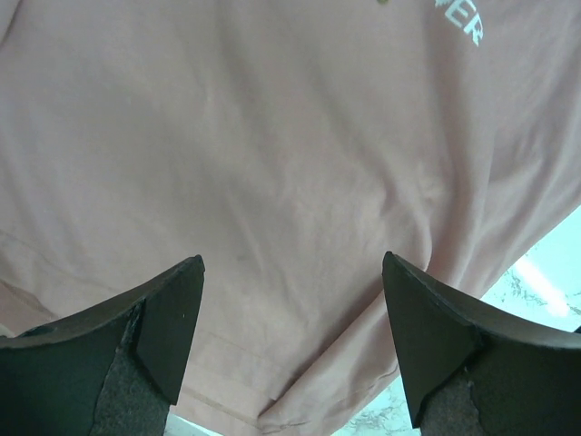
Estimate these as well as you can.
<question>Tell me the distance from the viewpoint to the point at [274, 117].
(a) 145.6 centimetres (b) 40.3 centimetres (c) 21.2 centimetres (d) 76.6 centimetres</question>
<answer>c</answer>
<question>Tell me the distance from the viewpoint to the point at [520, 264].
(a) 42.8 centimetres (b) 27.0 centimetres</question>
<answer>b</answer>
<question>Tell me the distance from the viewpoint to the point at [91, 312].
(a) 5.9 centimetres (b) 3.9 centimetres (c) 13.1 centimetres (d) 8.8 centimetres</question>
<answer>d</answer>
<question>Tell me the distance from the viewpoint to the point at [190, 290].
(a) 13.0 centimetres (b) 22.0 centimetres</question>
<answer>a</answer>
<question>Tell me the distance from the viewpoint to the point at [533, 157].
(a) 36.1 centimetres (b) 23.8 centimetres</question>
<answer>b</answer>
<question>Tell me the distance from the viewpoint to the point at [374, 99].
(a) 41.5 centimetres (b) 21.4 centimetres</question>
<answer>b</answer>
<question>Report the depth value at the point at [406, 419].
(a) 30.2 centimetres (b) 43.3 centimetres</question>
<answer>a</answer>
